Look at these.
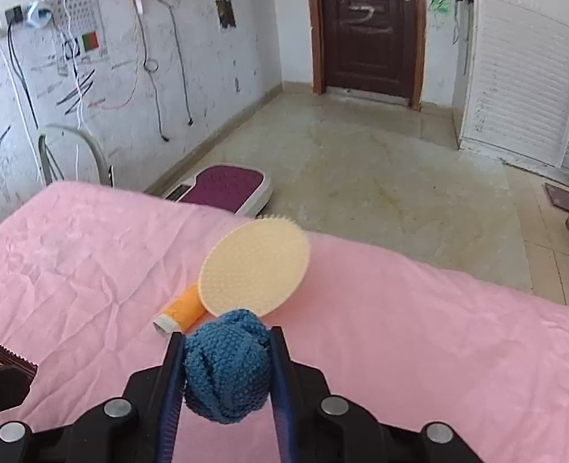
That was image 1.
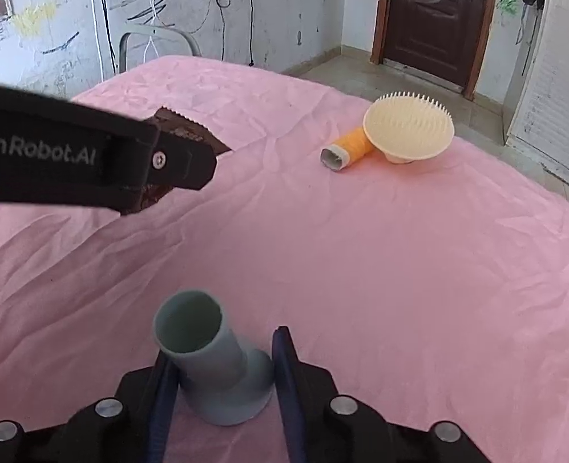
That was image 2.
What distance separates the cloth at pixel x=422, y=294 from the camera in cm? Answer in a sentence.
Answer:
The photo places the cloth at pixel x=422, y=294 at a depth of 15.5 cm.
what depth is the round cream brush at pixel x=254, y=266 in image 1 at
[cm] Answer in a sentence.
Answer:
The distance between the lens and the round cream brush at pixel x=254, y=266 in image 1 is 20.9 cm.
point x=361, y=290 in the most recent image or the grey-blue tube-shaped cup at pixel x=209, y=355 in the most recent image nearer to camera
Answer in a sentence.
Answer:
In the comparison between point x=361, y=290 in the most recent image and the grey-blue tube-shaped cup at pixel x=209, y=355 in the most recent image, the closer to the camera is the grey-blue tube-shaped cup at pixel x=209, y=355 in the most recent image.
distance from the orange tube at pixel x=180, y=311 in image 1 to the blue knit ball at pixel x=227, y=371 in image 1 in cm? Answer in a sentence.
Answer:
The distance separating the orange tube at pixel x=180, y=311 in image 1 and the blue knit ball at pixel x=227, y=371 in image 1 is roughly 10.9 cm.
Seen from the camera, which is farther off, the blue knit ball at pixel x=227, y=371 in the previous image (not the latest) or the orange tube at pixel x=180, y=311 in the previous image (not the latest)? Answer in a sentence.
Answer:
Checking the blue knit ball at pixel x=227, y=371 in the previous image (not the latest) against the orange tube at pixel x=180, y=311 in the previous image (not the latest), the farther from the camera turns out to be the orange tube.
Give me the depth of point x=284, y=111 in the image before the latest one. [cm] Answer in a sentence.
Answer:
Measured from the camera, point x=284, y=111 in the image before the latest one is 250.9 cm away.
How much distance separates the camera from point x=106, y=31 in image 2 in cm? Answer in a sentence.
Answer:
The estimated depth of point x=106, y=31 in image 2 from the camera is 93.0 cm.
